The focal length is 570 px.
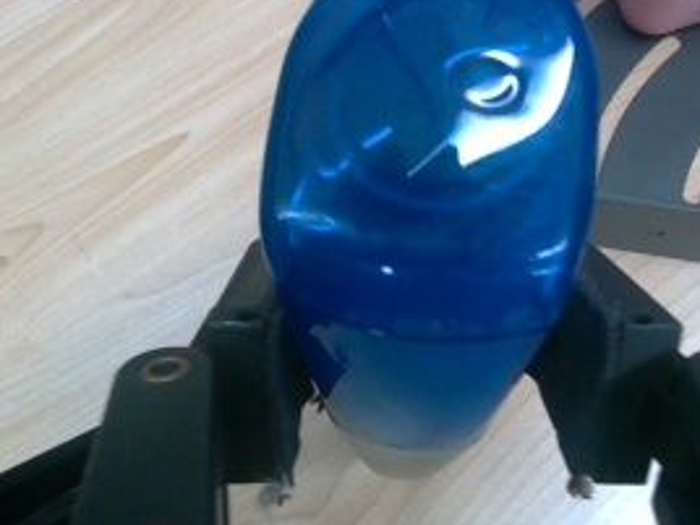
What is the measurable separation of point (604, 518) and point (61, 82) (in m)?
0.289

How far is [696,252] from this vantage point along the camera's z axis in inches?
7.99

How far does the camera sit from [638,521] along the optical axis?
0.607 ft

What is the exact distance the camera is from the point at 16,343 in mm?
227

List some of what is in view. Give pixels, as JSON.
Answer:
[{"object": "blue cap", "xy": [427, 189]}]

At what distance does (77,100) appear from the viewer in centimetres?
26.1

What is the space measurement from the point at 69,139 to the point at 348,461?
0.185 metres

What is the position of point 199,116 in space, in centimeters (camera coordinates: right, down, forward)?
(-6.7, -6.5, 25.3)

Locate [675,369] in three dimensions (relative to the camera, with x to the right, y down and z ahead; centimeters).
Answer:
(4.4, 1.4, 7.4)

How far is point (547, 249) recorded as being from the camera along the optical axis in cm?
7.6

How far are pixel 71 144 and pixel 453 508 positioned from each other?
0.219 m

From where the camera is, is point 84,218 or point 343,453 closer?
point 343,453

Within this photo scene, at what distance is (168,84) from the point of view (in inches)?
10.22

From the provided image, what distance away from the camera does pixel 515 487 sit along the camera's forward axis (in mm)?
194

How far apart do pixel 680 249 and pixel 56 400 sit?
241mm

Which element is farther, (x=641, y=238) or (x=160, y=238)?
(x=160, y=238)

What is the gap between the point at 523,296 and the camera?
0.076m

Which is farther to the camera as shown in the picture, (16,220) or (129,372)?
(16,220)
